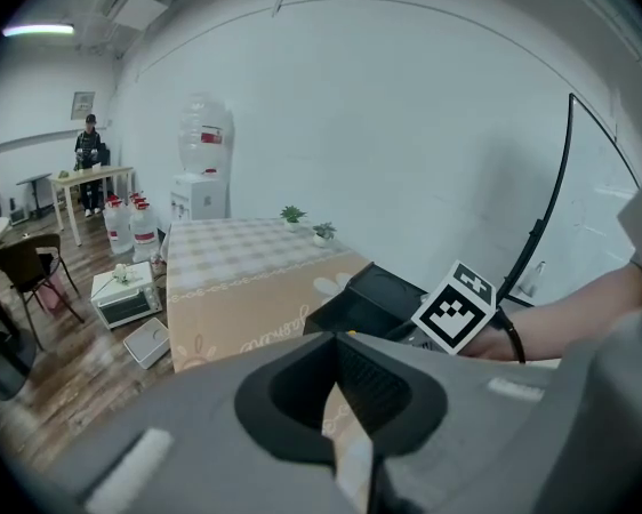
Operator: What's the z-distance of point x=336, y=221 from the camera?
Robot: Looks like 917 millimeters.
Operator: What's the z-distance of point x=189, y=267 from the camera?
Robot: Looks like 372 millimeters.
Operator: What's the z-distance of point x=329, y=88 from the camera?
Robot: Looks like 637 millimeters.
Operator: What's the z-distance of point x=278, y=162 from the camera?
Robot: Looks like 889 millimeters.
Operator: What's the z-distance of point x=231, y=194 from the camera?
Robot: Looks like 1082 millimeters.
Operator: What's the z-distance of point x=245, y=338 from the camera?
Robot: Looks like 277 millimeters.
